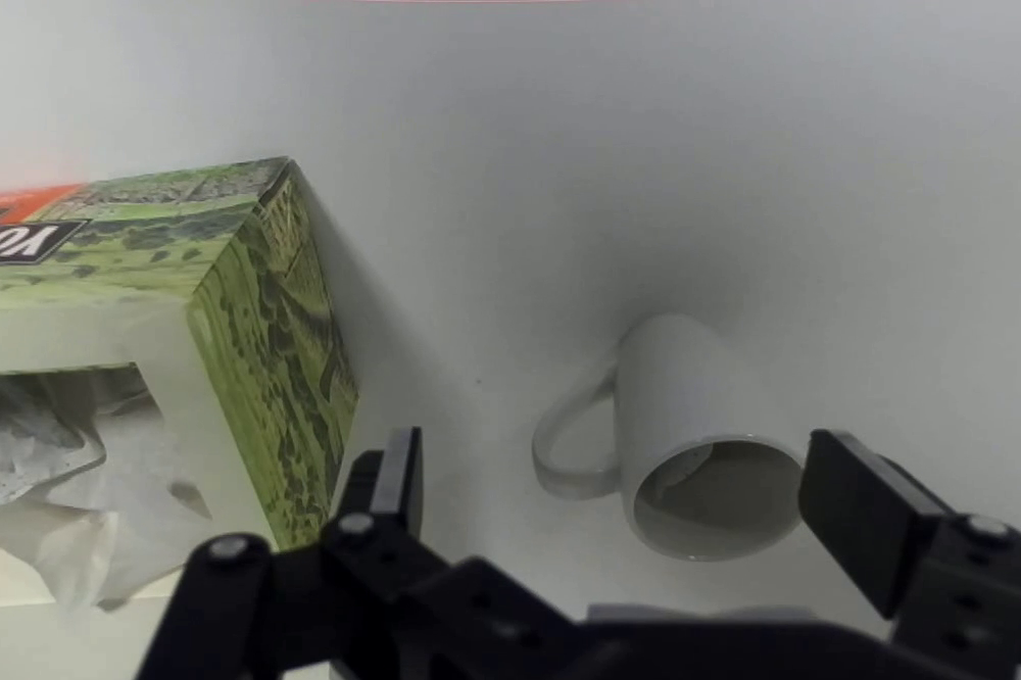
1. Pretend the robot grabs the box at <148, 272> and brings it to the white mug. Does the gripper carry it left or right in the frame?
right
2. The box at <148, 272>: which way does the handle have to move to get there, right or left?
left
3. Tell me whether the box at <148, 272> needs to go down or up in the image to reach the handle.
down
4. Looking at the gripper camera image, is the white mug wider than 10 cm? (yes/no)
no
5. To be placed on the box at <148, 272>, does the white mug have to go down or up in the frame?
up
